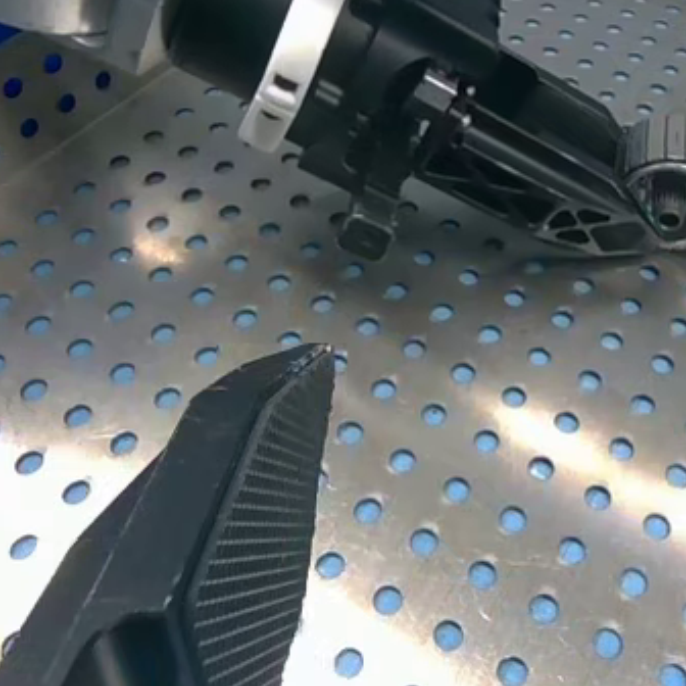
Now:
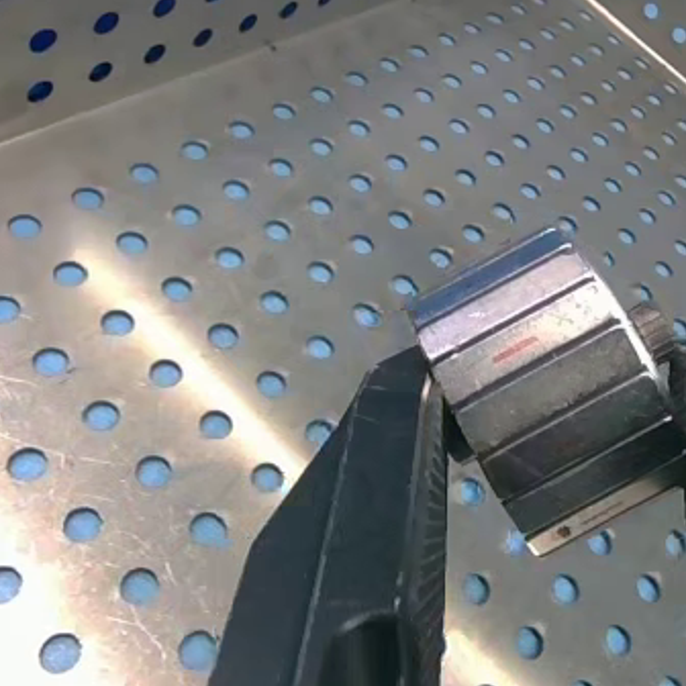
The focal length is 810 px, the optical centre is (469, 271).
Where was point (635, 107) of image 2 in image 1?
out of view
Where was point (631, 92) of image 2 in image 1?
out of view
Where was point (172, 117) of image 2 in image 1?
hidden
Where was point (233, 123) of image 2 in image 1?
hidden
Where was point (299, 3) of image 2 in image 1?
out of view
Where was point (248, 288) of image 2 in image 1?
hidden
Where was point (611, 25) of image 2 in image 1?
out of view
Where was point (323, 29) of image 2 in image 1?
out of view
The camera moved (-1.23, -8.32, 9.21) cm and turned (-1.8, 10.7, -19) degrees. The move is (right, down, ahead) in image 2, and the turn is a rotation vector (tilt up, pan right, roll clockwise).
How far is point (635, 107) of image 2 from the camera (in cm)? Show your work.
Same point in image 1: out of view, so can't triangulate
Depth ≈ 32.0 cm
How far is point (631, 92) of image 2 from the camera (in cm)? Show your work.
Same point in image 1: out of view, so can't triangulate
Depth ≈ 32.5 cm
